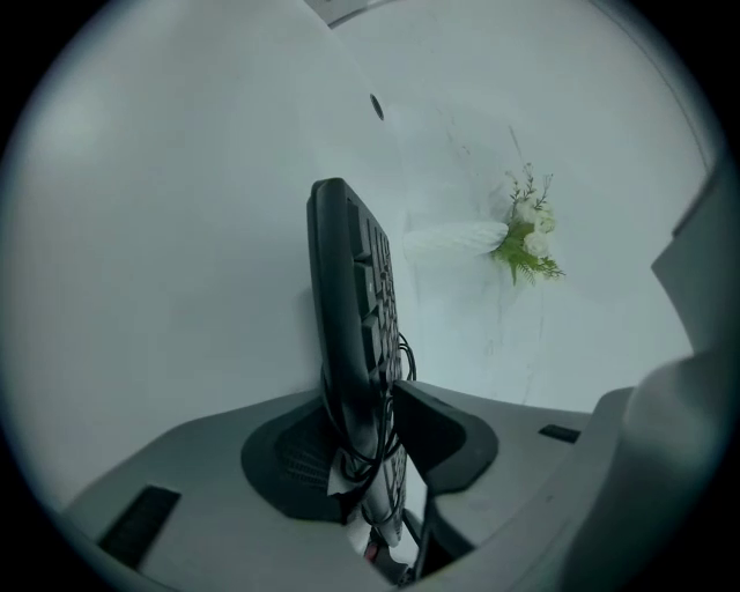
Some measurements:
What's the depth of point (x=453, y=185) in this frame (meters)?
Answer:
About 0.366 meters.
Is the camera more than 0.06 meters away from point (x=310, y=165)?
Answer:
Yes.
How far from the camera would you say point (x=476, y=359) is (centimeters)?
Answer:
About 42.1 centimeters.
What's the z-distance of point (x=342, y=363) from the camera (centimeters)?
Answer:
About 6.9 centimeters.
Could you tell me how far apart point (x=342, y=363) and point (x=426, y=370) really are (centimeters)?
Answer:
About 49.3 centimeters.
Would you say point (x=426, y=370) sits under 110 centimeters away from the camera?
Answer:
Yes.
